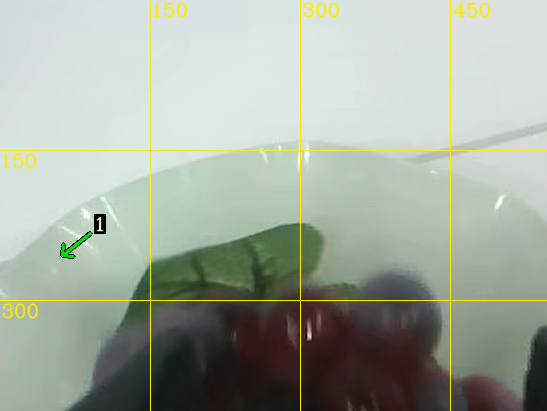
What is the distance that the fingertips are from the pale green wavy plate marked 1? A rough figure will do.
The fingertips are 14 centimeters from the pale green wavy plate marked 1.
